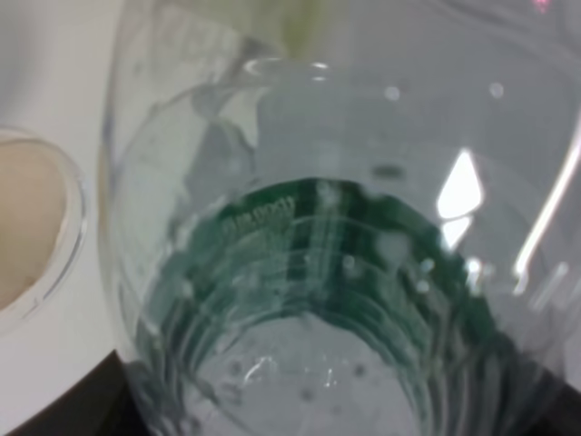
Is the separation between the spot at pixel x=89, y=19 and the camera under 40cm? True or false?
true

Now determine: the spot at pixel x=129, y=364 or the spot at pixel x=70, y=52, which is farther from the camera?
the spot at pixel x=70, y=52

how far away is the spot at pixel x=54, y=44 from the camera in this shot
Give it in centimetres.
approximately 29.4cm

Guess how far the spot at pixel x=54, y=317 is from the lens. Give it in centimetres.
approximately 30.3cm

Distance of the spot at pixel x=37, y=355 from the lens (centimetres)?
approximately 29.7cm

From this vantage point, how far off is the spot at pixel x=20, y=72 (centimetres)?
approximately 27.9cm

Give an estimate of the distance between the spot at pixel x=37, y=355 and the spot at pixel x=70, y=52. Give it in centimetres.
approximately 16.6cm

